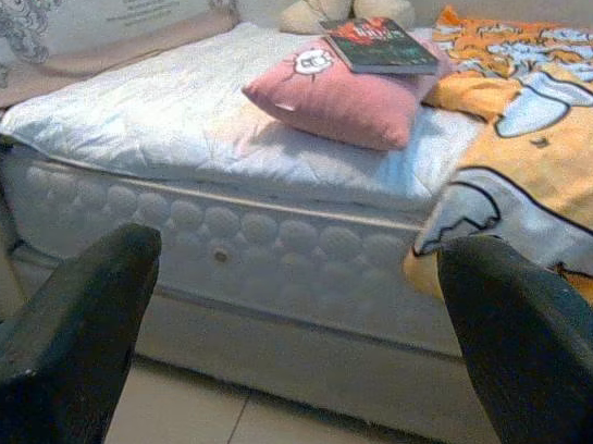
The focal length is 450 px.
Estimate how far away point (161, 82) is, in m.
1.06
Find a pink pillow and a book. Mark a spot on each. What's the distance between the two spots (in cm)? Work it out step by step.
Pink pillow: at (309, 91), depth ≈ 67.1 cm
Book: at (372, 45), depth ≈ 71.8 cm
Offset across the image ≈ 14.0 cm
Depth offset = 71.8 − 67.1 = 4.7 cm
Total distance = √(offset across the image² + depth offset²) = √(14.0² + 4.7²) = 14.8 cm
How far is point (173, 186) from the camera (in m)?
0.79
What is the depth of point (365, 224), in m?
0.68
